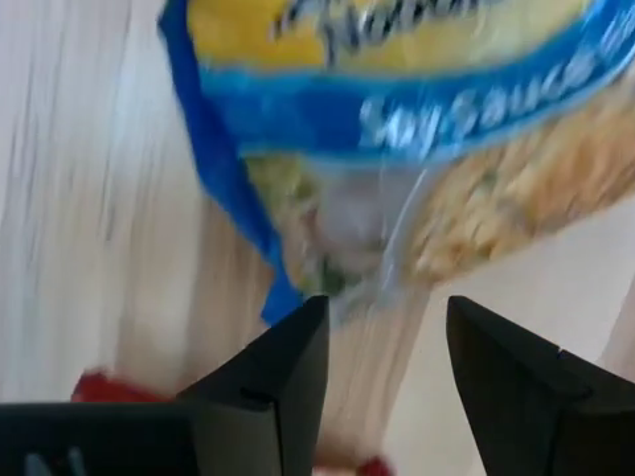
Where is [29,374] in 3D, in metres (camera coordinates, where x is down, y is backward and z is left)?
(0.042, -0.135, 0.087)

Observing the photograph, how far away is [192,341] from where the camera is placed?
0.142 m

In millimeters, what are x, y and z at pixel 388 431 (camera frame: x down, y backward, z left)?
(75, -164, -28)

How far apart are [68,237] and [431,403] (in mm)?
138

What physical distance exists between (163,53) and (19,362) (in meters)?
0.101

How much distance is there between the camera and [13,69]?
116mm

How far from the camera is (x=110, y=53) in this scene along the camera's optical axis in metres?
0.118

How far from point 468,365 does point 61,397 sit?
0.125m

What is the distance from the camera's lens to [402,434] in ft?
0.543

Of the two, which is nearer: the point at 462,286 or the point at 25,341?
the point at 25,341

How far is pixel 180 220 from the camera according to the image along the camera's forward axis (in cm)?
13.2

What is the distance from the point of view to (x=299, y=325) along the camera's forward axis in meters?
0.087

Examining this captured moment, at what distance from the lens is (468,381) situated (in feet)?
0.289

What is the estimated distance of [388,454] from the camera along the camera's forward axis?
16.7 cm

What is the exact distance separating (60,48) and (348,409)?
0.472 feet

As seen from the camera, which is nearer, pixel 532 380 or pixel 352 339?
pixel 532 380

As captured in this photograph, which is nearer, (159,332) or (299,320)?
(299,320)
